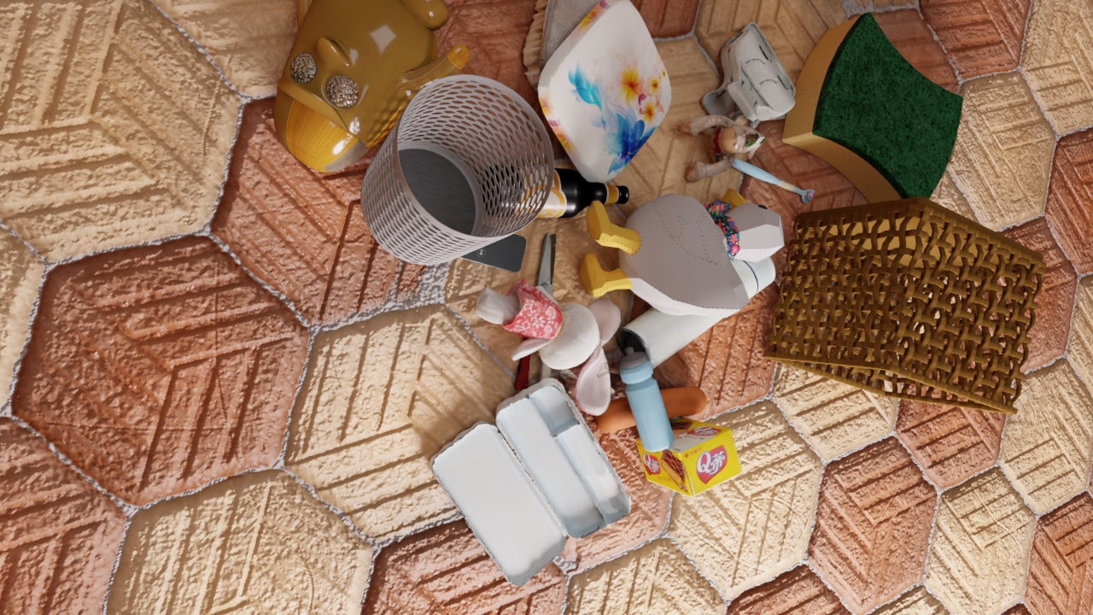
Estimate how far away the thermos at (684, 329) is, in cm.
102.3
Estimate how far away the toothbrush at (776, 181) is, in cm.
110.2
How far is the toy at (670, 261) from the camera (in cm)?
95.5
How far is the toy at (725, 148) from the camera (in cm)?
101.8
